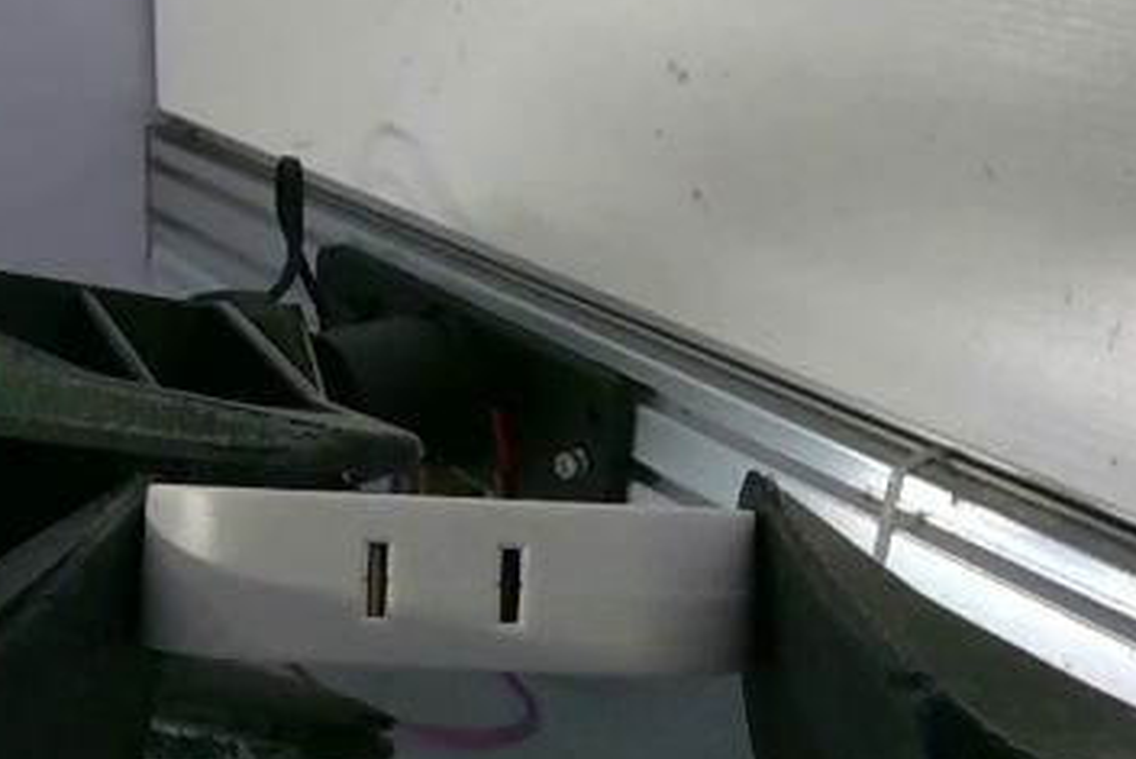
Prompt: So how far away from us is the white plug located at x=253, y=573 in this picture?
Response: 0.124 m or so.

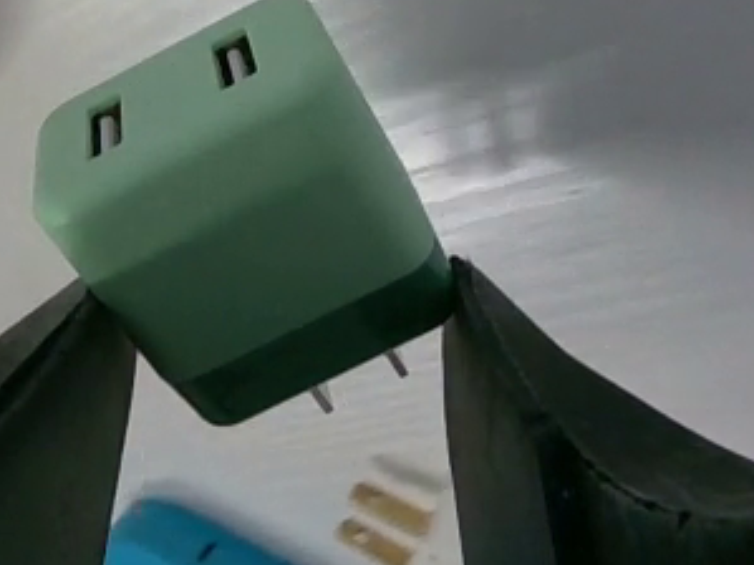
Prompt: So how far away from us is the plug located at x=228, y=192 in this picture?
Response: 0.115 m or so.

